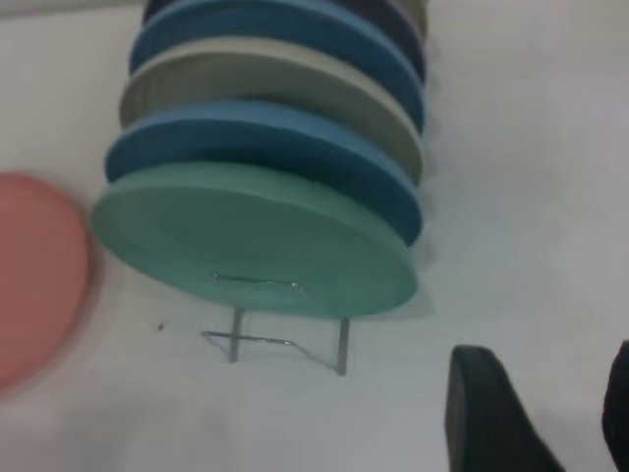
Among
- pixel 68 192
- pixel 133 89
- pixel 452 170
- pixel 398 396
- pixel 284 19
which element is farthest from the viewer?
pixel 68 192

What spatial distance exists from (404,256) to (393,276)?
0.025m

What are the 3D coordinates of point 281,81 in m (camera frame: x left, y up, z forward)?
(0.015, 0.085, 0.320)

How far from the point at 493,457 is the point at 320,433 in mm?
353

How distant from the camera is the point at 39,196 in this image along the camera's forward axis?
0.531 metres

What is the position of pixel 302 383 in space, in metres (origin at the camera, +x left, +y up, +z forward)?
(0.005, -0.104, 0.437)

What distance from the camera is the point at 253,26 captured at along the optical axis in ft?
1.073

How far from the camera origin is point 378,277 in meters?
0.354

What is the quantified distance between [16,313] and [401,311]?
0.317 meters

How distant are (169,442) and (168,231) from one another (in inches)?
7.08

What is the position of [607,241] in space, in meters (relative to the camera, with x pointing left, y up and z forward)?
(-0.214, 0.000, 0.433)

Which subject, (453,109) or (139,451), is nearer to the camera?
(139,451)

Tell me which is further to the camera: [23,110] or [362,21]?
[23,110]

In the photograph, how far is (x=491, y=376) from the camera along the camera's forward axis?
0.356 ft

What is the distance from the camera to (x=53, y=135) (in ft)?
1.854

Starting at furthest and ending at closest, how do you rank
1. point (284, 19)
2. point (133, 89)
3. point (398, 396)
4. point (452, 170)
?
1. point (452, 170)
2. point (398, 396)
3. point (133, 89)
4. point (284, 19)

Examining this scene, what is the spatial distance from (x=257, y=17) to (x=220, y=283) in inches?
7.21

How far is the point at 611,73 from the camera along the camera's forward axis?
1.590 ft

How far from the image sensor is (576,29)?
1.660 ft

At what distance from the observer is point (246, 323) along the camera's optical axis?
18.20 inches

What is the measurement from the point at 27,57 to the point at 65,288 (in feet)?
0.870

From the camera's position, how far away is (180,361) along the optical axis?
46.1 cm

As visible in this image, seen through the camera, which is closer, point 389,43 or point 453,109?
point 389,43
